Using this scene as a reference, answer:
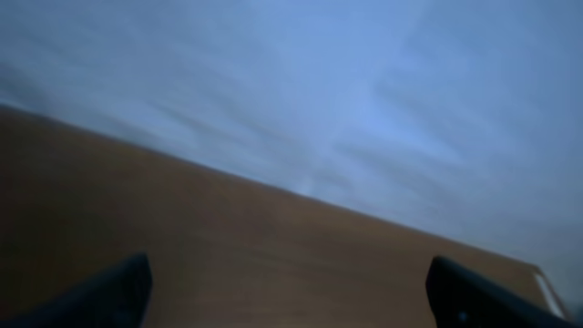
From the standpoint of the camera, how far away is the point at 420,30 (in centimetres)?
43.0

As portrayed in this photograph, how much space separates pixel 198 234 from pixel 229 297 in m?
0.117

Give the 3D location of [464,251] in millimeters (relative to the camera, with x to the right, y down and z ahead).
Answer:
(463, 223, 757)

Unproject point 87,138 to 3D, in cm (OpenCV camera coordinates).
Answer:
(-36.6, -4.8, 54.5)

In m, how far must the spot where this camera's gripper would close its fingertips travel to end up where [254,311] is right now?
0.413

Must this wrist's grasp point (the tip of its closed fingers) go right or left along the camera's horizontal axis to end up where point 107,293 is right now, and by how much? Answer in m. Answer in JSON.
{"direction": "left", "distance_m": 0.048}

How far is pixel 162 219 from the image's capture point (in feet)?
1.642

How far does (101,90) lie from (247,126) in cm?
27.8

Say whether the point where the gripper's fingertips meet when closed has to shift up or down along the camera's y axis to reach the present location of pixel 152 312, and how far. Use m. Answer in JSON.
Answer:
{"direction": "down", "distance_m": 0.169}

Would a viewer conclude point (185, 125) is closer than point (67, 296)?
No

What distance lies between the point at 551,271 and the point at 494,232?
0.256m

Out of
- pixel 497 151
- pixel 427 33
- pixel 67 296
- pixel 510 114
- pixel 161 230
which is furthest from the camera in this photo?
pixel 497 151

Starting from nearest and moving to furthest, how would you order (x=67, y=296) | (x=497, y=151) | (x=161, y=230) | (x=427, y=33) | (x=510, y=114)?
1. (x=67, y=296)
2. (x=427, y=33)
3. (x=161, y=230)
4. (x=510, y=114)
5. (x=497, y=151)

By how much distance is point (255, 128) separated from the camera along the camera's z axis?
1.919 ft

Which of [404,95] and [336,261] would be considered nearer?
[404,95]

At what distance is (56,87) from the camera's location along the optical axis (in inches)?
21.48

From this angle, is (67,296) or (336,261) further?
(336,261)

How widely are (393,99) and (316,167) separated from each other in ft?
0.707

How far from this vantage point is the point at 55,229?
16.73 inches

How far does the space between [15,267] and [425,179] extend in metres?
0.719

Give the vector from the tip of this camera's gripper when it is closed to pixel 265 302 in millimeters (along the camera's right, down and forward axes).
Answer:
(-32, 187, 377)

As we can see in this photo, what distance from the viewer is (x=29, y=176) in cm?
46.0

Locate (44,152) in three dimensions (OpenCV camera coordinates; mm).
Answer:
(-406, -20, 493)

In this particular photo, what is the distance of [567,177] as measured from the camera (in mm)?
612

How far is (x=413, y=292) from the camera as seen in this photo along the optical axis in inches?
23.73

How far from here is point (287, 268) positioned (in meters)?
0.531

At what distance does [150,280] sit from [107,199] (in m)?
0.458
